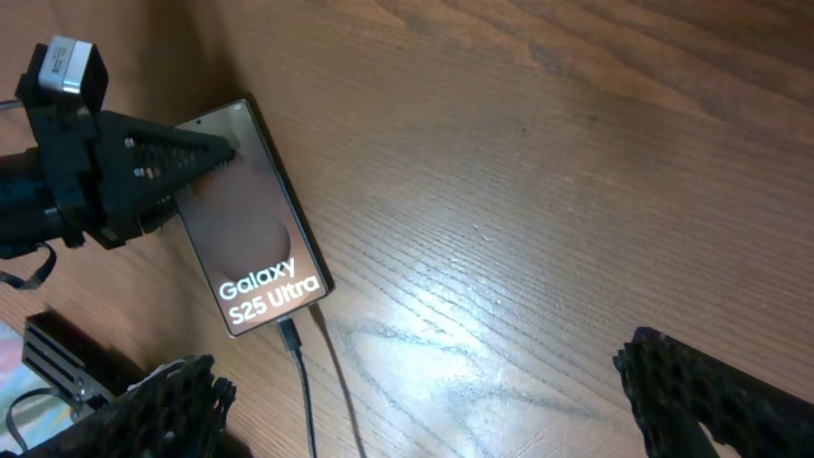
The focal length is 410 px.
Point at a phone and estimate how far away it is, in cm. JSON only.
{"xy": [261, 261], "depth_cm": 30.8}
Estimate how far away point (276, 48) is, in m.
0.30
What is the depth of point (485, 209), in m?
0.26
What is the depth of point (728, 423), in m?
0.06
